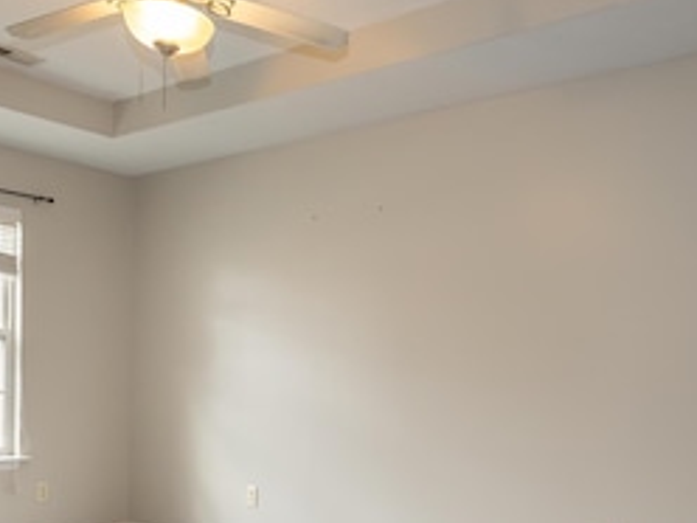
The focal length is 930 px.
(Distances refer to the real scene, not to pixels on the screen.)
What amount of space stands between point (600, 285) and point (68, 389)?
3200 millimetres

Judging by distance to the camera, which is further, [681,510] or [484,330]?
[484,330]

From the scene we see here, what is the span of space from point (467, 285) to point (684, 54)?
4.33ft

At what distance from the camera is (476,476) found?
4252 mm

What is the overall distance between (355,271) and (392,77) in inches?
42.8

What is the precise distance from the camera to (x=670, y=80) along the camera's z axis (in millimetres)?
3910

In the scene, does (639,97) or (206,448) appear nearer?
(639,97)

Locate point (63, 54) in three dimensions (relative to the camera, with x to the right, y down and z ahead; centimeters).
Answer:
(-131, -93, 443)

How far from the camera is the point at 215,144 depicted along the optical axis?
207 inches

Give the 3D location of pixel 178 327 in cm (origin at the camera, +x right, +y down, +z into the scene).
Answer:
(-104, 42, 565)

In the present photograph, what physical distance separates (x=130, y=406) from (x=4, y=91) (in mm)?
2143

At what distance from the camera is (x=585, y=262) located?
405cm

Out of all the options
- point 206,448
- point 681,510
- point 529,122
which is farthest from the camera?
point 206,448

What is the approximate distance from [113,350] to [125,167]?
3.69ft

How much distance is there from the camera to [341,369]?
4.83 metres

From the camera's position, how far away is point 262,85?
4440 millimetres

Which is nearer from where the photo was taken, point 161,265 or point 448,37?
point 448,37

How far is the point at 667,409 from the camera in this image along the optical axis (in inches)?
147

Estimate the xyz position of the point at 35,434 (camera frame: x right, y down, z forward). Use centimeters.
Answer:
(-182, 101, 527)

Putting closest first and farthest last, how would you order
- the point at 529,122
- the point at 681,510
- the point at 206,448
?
the point at 681,510 → the point at 529,122 → the point at 206,448

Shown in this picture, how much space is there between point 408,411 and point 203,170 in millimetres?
2033

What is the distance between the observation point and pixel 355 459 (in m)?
4.72

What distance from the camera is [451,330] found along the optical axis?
4431 mm
